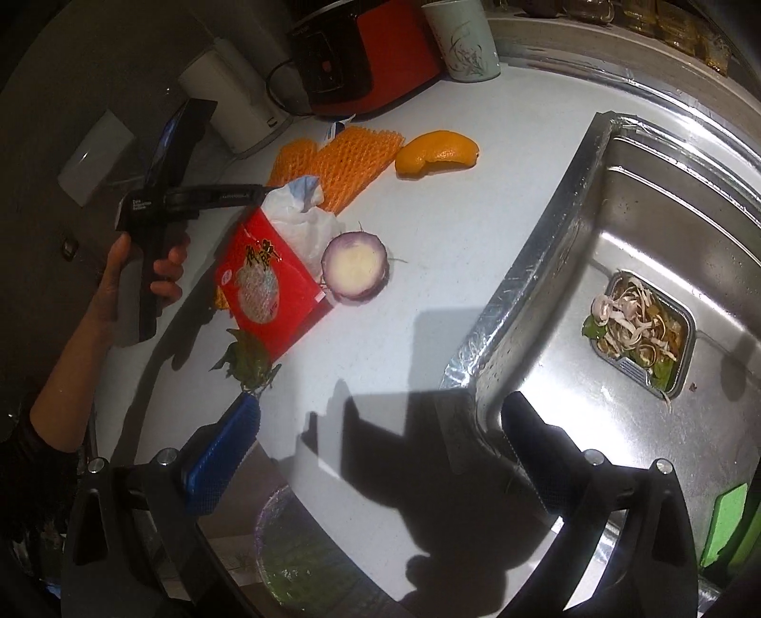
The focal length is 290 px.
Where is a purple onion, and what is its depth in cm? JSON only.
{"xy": [355, 266], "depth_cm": 19.9}
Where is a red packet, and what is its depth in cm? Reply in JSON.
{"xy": [271, 285], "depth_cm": 22.2}
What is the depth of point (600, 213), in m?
0.313
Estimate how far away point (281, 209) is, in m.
0.223
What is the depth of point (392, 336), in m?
0.190
